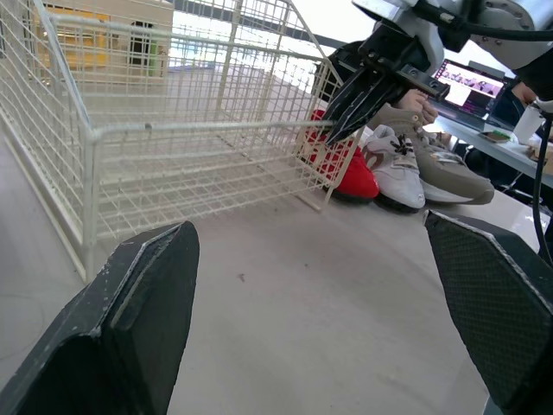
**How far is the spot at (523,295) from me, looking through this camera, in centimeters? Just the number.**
6.2

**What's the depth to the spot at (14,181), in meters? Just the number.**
0.298

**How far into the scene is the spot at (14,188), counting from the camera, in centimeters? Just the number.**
29.0

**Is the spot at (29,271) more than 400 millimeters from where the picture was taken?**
No

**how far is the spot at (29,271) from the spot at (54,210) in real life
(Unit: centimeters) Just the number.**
6.4

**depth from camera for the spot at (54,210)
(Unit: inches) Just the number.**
10.8

